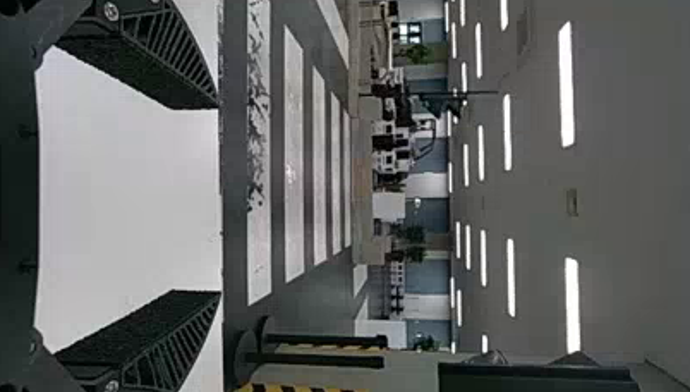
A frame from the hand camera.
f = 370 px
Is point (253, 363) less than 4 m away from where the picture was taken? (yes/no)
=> yes
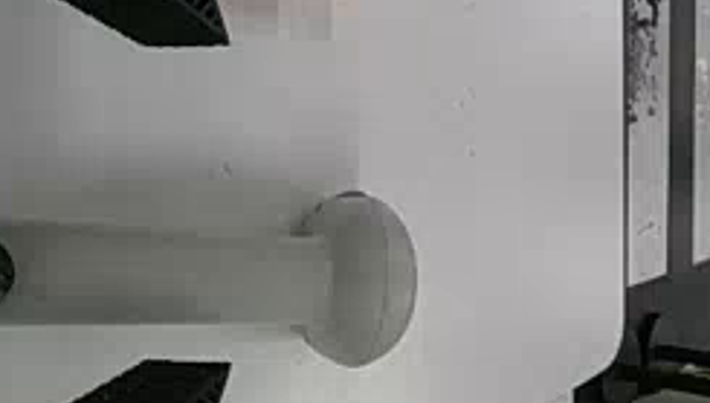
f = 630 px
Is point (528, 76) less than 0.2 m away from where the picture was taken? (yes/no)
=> no
